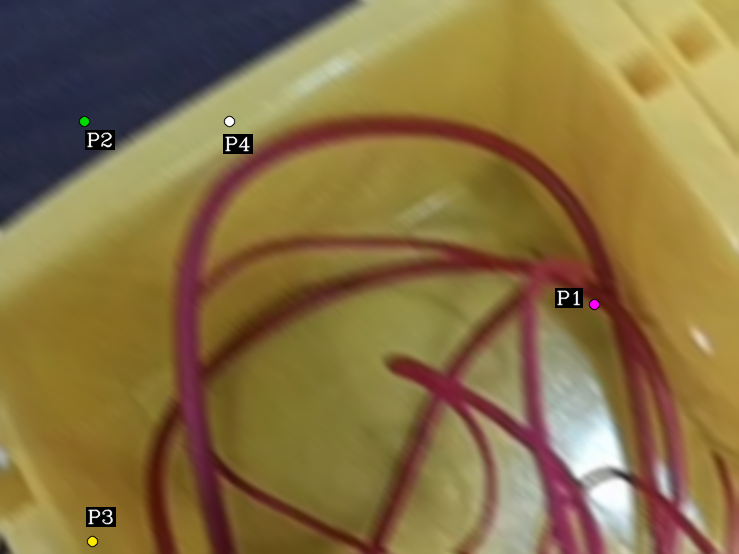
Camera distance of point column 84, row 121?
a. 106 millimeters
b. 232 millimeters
b.
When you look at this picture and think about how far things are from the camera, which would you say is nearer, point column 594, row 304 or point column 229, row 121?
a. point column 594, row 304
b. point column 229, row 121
b.
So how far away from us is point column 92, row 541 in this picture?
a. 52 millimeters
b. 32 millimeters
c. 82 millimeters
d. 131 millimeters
d.
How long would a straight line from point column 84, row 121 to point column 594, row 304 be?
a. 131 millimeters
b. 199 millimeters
a.
